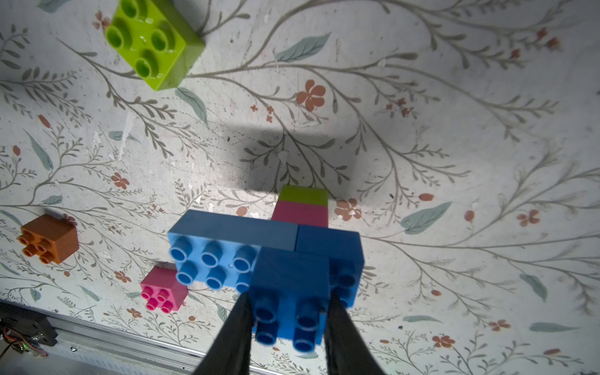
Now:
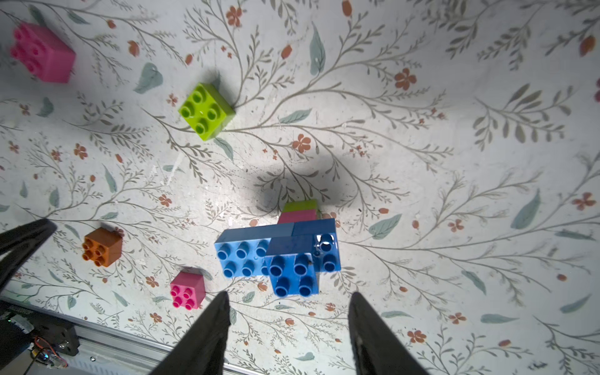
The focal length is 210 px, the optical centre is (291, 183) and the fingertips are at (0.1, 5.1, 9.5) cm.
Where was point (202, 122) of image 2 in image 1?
[147, 57]
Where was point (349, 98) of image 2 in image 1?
[395, 12]
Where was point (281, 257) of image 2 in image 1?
[276, 293]
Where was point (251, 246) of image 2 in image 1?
[227, 250]
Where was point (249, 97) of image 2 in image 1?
[225, 15]
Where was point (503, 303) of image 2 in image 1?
[565, 312]
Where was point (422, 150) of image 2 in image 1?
[504, 106]
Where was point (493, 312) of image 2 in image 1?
[548, 320]
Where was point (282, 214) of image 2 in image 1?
[279, 204]
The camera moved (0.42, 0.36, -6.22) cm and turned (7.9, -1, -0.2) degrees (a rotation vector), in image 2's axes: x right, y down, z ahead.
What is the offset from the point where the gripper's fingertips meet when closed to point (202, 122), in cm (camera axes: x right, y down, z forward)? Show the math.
Match in image 1: (147, 57)
Lens distortion: small
Without the rotation = (147, 57) rotated by (-7.9, 1, 0.2) degrees = (162, 94)
Parallax in x = 162 - 202 = -40 px
Pixels from centre = 162 - 291 = -129 px
Depth = (focal length * move right - pixels from centre * move ahead) / parallax = (210 * 0.42 - (-129) * (-6.22)) / (-40) = (88.2 - 802.38) / (-40) = -714.18 / (-40) = 17.9 cm
Right of the camera ≈ -7.5 cm
Down from the camera ≈ -4.8 cm
Offset = (right, down, depth) - fingertips = (-7.5, -4.8, 17.9) - (0.1, 5.1, 9.5) = (-7.6, -9.9, 8.4) cm
Between the fingers? no
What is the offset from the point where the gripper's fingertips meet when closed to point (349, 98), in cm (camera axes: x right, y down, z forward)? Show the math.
Match in image 1: (395, 12)
Lens distortion: small
Without the rotation = (395, 12) rotated by (-7.9, 1, 0.2) degrees = (390, 55)
Parallax in y = 55 - 98 = -43 px
Pixels from centre = 55 - 183 = -128 px
Depth = (focal length * move down - pixels from centre * move ahead) / parallax = (210 * 0.36 - (-128) * (-6.22)) / (-43) = (75.6 - 796.16) / (-43) = -720.56 / (-43) = 16.8 cm
Right of the camera ≈ 4.6 cm
Down from the camera ≈ -6.3 cm
Offset = (right, down, depth) - fingertips = (4.6, -6.3, 16.8) - (0.1, 5.1, 9.5) = (4.5, -11.4, 7.3) cm
Between the fingers? no
